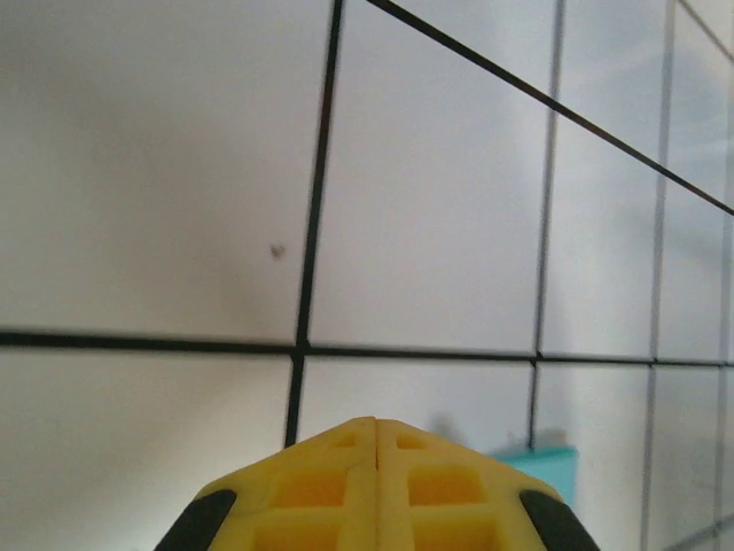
The camera is separated from point (412,336) by 13.6 cm.
The depth at point (430,369) is 14.0 cm.
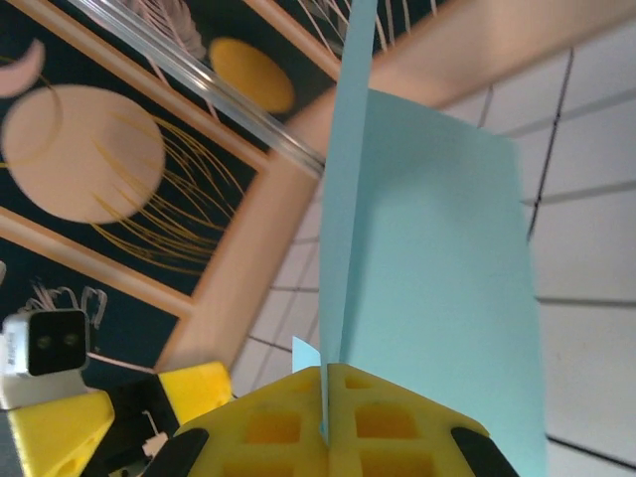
The camera is separated from point (633,306) by 26.1 cm.
The depth at point (605,290) is 28.0 cm.
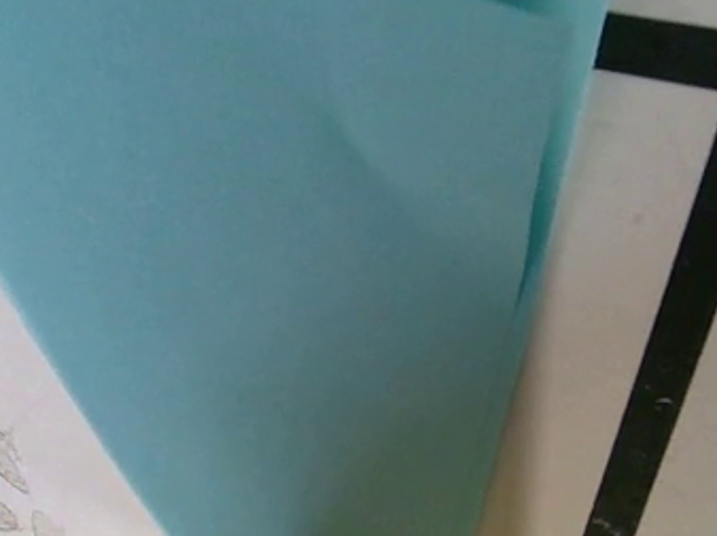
The camera is separated from point (474,113) by 6.5 cm.
The depth at point (185,494) is 9.1 cm.
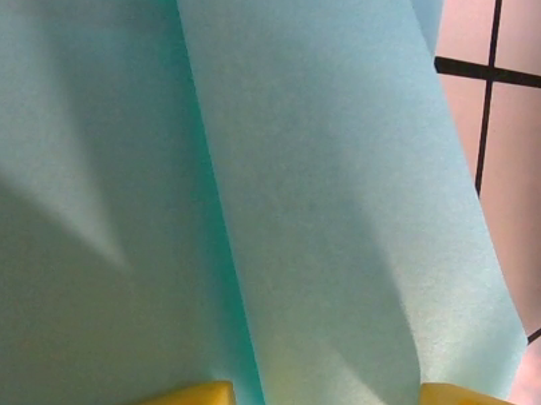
The camera is separated from point (185,369) by 9.1 cm.
The depth at point (280,250) is 8.8 cm.
